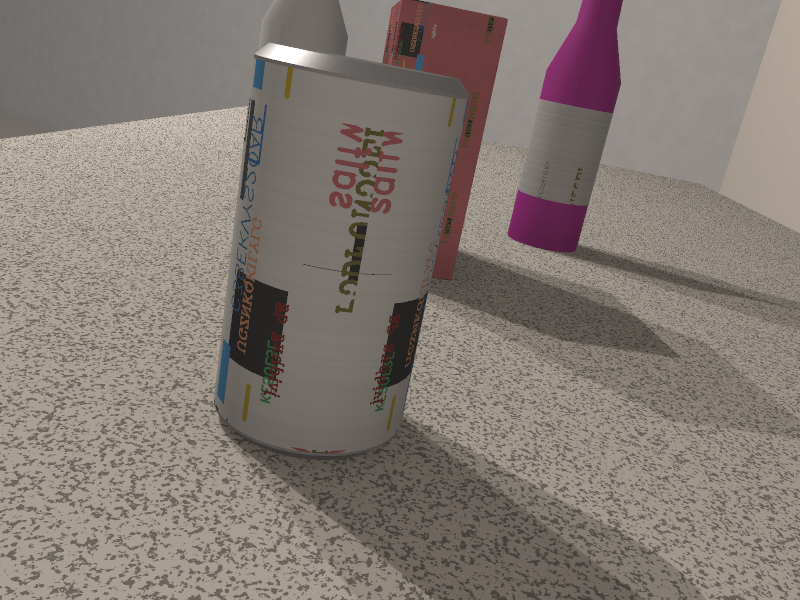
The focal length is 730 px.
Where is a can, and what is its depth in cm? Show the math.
Position in the image: (333, 248)
Edge pixels: (288, 455), (364, 60)
Size in the image = √((364 - 288)² + (455 - 60)²) = 402 px
Physical size ≈ 11.9 cm
Distance from the camera = focal length × physical size / size in the image = 730 × 11.9 / 402 = 21.6 cm
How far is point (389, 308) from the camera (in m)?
0.218
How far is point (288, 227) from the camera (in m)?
0.206
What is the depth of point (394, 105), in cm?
19.5
